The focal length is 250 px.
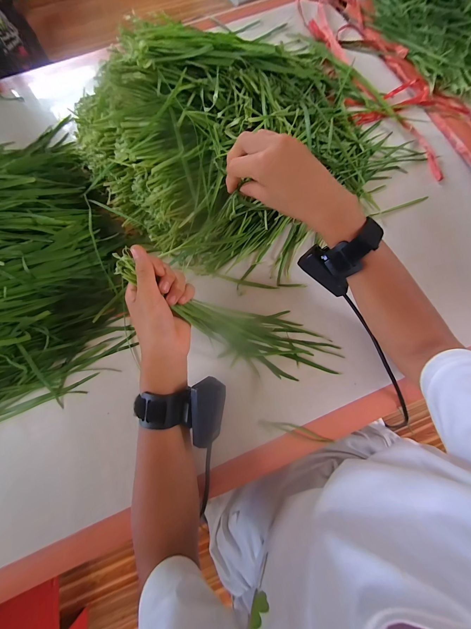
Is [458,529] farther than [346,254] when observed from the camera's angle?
No

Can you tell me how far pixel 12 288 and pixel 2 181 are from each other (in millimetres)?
162

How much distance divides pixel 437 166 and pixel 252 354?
0.422m

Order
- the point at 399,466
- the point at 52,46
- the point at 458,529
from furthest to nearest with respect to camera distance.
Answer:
the point at 52,46
the point at 399,466
the point at 458,529

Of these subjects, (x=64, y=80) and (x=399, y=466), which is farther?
(x=64, y=80)

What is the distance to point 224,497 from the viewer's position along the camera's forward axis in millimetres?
404

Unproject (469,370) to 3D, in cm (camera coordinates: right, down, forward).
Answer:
(21.1, 5.0, 22.6)

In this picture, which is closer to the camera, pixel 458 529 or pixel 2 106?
pixel 458 529

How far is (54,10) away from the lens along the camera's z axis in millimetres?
1687

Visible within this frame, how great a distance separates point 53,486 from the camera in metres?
0.313

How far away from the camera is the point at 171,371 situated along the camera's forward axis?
0.271m

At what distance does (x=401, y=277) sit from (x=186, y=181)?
0.283 m

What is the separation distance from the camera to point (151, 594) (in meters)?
0.215

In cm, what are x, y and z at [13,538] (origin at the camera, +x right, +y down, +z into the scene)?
(-26.4, 26.7, 30.0)

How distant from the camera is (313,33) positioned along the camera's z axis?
0.485 metres

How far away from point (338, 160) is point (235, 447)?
1.457ft

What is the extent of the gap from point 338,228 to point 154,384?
0.821ft

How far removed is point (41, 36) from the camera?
1657 millimetres

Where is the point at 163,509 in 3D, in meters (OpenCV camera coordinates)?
(-0.072, 0.195, 0.251)

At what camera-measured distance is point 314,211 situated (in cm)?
26.3

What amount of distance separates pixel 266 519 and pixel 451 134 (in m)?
0.659

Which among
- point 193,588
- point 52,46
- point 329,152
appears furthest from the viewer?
point 52,46

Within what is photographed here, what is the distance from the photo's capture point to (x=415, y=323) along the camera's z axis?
277 mm
